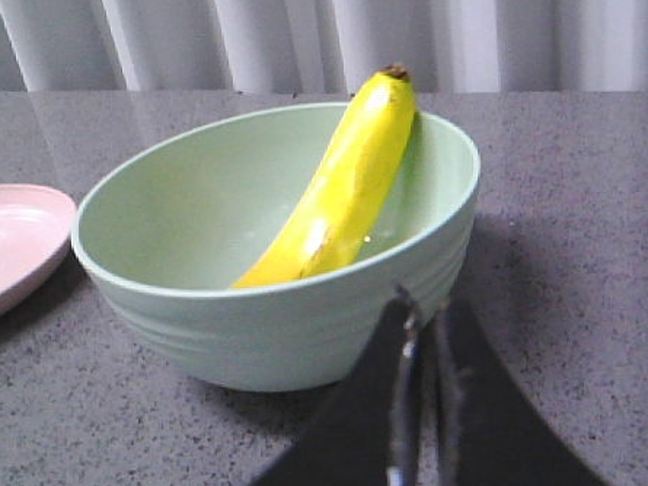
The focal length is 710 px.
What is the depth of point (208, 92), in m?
0.793
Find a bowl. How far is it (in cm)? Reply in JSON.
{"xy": [168, 230], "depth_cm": 40.0}
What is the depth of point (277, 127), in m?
0.440
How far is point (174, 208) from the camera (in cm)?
40.6
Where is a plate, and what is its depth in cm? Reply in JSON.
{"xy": [9, 227], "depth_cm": 52.5}
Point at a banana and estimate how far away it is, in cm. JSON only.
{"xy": [319, 240], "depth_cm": 38.2}
